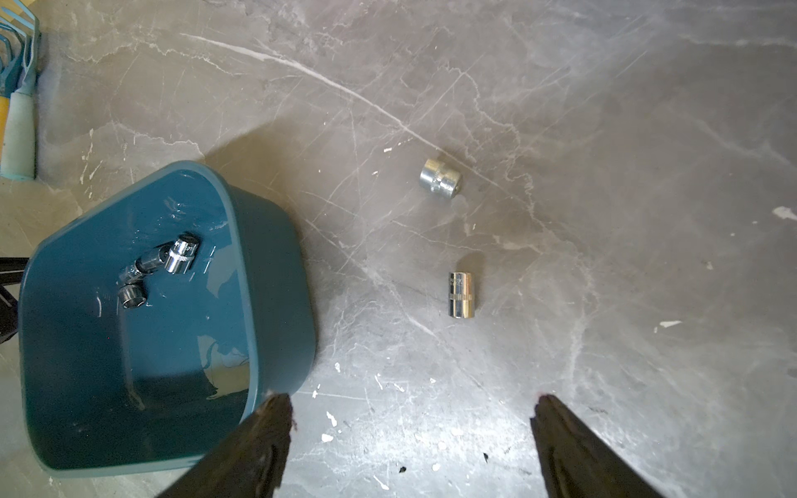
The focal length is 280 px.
how far left-right is the box at pixel (276,302) relative to the hand
Report lengths in m.
Answer: Left: 0.077 m.
The box at pixel (276,302): how far in front of the fingers, along the direction the hand points, in m?
Answer: 0.074 m.
